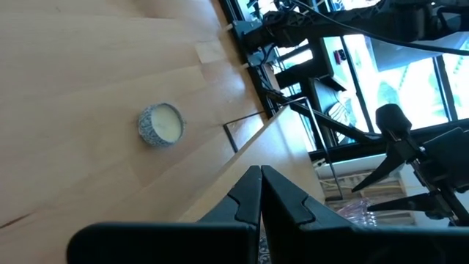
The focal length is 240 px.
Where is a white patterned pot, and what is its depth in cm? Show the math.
Pixel: (162, 124)
Edge pixels: (150, 106), (172, 145)
Span in pixels = sqrt((172 - 150)**2 + (145 - 106)**2) = 45 px
Real span ~ 5.9 cm
Distance from the camera = focal length * real span / span in pixels = 240 * 5.9 / 45 = 31.5 cm
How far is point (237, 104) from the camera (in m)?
0.56
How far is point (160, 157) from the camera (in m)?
0.35
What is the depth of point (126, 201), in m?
0.29
